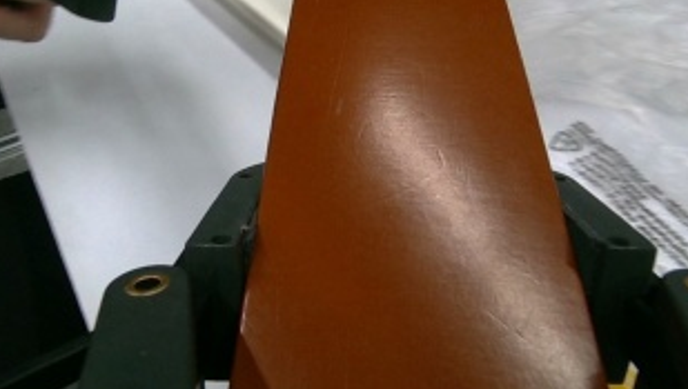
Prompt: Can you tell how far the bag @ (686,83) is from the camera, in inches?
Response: 10.7 in

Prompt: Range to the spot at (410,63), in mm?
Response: 104 mm

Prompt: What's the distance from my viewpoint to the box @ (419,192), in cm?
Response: 8.3 cm

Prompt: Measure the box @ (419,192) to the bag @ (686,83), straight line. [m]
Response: 0.271 m

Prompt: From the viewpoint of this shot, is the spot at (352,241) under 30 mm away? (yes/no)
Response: no

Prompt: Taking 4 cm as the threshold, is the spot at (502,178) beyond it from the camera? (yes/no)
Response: yes

